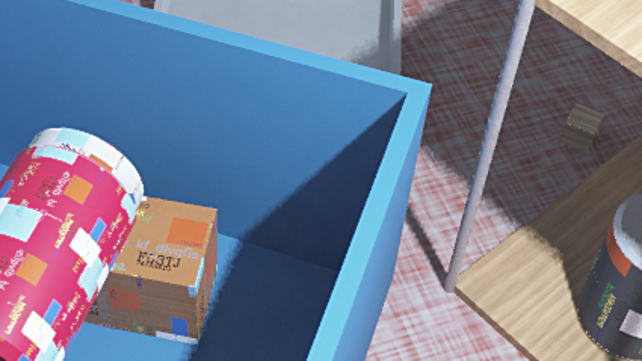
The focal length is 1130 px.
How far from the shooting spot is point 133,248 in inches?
31.02

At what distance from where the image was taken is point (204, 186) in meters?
0.854

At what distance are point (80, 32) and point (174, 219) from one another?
0.489ft

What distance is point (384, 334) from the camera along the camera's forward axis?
85.6cm

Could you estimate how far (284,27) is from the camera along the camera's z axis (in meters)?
1.040

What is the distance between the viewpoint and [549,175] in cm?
95.8

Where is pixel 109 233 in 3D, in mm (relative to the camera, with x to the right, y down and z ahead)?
(-120, 30, 640)

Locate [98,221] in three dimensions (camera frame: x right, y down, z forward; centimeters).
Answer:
(-12.5, 2.3, 63.3)

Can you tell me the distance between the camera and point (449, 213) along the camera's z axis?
0.928 metres

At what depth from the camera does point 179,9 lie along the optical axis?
1.047 meters

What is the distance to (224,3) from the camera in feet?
3.463

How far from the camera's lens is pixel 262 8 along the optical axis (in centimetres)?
105.5

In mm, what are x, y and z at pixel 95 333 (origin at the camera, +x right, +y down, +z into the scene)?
(-167, 114, 835)
